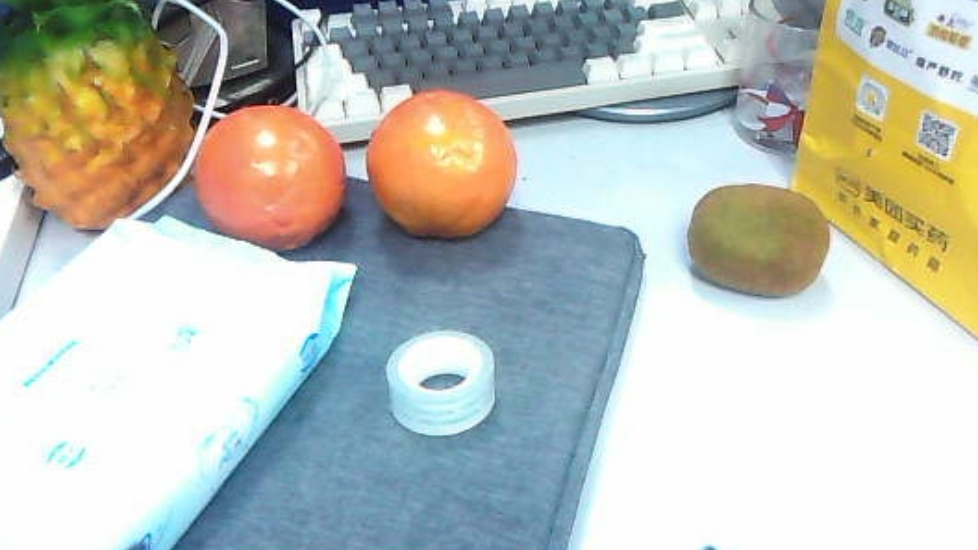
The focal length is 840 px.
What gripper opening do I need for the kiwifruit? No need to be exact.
approx. 0.07m
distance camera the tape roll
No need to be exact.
approx. 0.37m
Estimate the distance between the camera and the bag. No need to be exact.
approx. 0.37m
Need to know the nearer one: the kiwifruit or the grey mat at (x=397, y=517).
the grey mat
